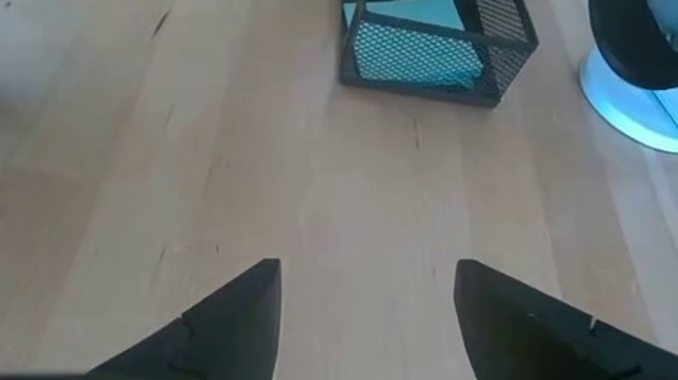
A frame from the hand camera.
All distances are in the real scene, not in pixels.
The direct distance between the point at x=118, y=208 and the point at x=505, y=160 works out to 21.8 cm.
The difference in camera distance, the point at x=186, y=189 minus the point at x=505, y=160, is -5.8 cm.
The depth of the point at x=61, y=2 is 28.6 cm.
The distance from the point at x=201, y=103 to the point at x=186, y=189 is 5.8 cm.
